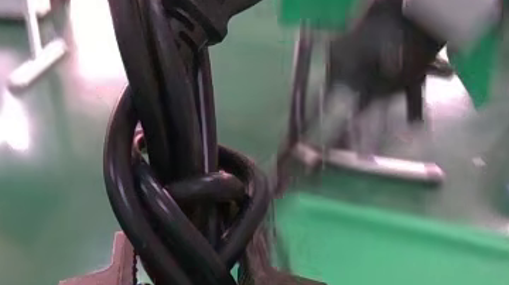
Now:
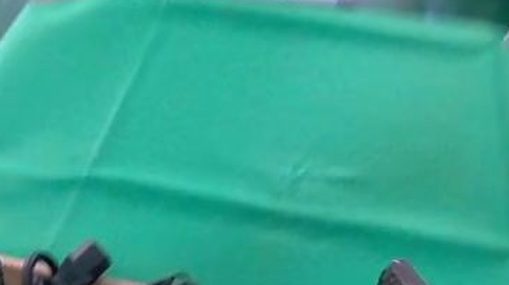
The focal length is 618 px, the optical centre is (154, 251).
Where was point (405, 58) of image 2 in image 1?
[493, 266]
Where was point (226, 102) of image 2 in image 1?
out of view
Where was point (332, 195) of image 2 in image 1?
out of view
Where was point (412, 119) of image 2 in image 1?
out of view
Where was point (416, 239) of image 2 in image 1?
out of view
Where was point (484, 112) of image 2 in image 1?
out of view
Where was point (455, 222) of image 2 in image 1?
out of view
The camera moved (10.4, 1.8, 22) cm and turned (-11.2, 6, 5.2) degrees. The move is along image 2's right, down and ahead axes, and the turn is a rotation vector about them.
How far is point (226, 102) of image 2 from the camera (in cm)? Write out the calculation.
Match in image 1: out of view, so can't triangulate
Depth by eye: about 58.7 cm
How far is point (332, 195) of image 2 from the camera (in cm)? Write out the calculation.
Match in image 1: out of view, so can't triangulate
Depth by eye: about 51.2 cm
